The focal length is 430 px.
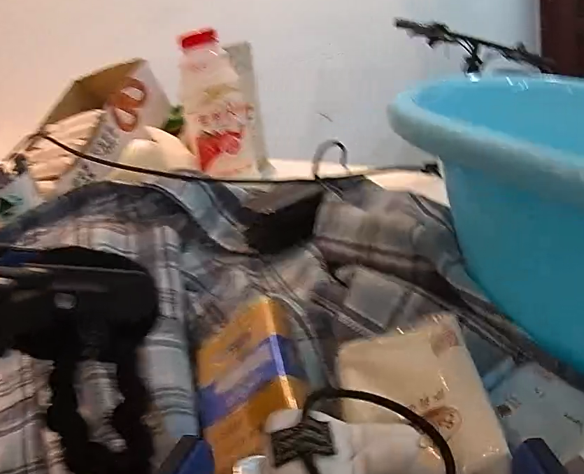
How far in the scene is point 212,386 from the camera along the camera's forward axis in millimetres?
196

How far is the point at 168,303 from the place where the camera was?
0.808ft

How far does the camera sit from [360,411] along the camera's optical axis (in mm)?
152

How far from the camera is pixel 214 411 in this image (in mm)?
185

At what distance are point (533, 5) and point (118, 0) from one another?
3.35 metres

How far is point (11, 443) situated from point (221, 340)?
0.15m

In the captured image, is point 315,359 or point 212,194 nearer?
point 315,359

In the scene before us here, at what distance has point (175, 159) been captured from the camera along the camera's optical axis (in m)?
0.43

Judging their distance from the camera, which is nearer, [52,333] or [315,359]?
[52,333]

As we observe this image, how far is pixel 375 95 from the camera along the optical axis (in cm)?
145.4

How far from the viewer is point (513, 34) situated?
2.51 meters

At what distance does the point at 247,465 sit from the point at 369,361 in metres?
0.07

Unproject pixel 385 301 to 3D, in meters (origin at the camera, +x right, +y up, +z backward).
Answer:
(0.048, -0.033, -0.215)

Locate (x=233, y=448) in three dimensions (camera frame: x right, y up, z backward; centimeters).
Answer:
(-2.7, -8.7, -16.4)

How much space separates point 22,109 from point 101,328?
75.4 cm

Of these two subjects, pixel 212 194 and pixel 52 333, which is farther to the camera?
pixel 212 194

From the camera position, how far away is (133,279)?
14.9 cm

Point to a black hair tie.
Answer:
(380, 456)
